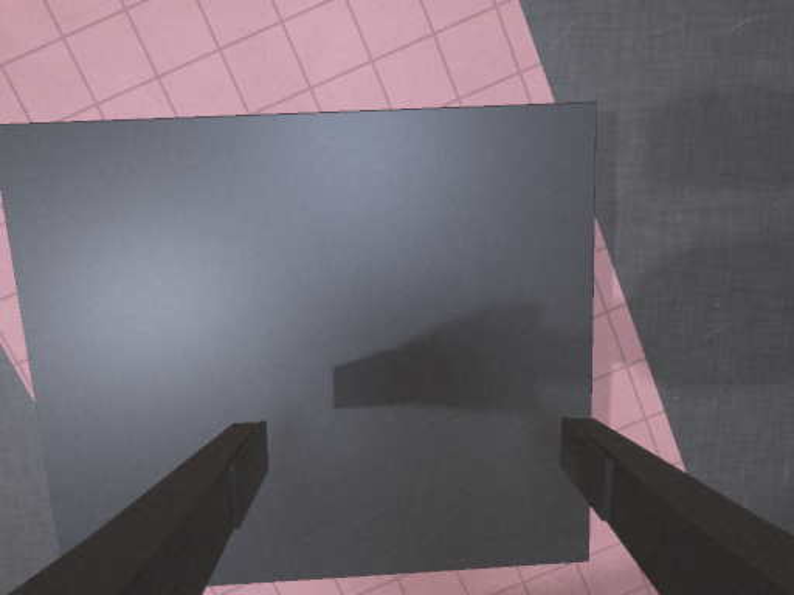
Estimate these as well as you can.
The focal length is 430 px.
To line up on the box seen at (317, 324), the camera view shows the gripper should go up.
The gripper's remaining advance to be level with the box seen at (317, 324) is 4.3 cm.
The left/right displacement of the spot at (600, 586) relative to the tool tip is 11.7 cm to the right.
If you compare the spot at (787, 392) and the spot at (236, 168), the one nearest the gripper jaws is the spot at (236, 168).
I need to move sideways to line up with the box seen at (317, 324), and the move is 3.8 cm to the left.
